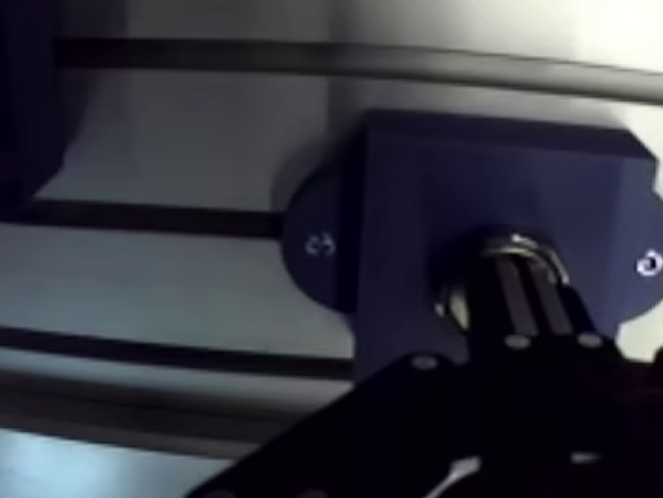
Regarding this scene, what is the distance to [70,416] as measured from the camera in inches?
9.65

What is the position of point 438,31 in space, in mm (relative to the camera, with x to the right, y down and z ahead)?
(28, -57, 181)

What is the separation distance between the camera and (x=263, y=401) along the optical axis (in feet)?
0.794

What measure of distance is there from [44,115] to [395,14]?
0.098 m

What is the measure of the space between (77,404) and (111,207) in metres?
0.079

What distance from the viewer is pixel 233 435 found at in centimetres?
24.3

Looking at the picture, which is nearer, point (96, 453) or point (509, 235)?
point (509, 235)

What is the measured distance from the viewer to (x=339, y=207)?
195 millimetres

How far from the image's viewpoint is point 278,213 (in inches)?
8.29

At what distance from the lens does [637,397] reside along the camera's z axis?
107 mm

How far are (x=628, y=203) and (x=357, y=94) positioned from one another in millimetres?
77

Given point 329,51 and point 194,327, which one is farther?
point 194,327

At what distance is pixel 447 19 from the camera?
0.589 feet

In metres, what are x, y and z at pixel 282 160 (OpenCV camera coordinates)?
(-0.014, -0.025, 0.201)

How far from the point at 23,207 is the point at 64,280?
27 mm

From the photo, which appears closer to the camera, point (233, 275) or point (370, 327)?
point (370, 327)

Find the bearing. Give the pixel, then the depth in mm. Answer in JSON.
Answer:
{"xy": [506, 245], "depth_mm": 177}

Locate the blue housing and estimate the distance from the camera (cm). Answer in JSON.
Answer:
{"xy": [417, 183], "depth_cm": 17.7}

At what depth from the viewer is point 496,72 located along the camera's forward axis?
18.9cm
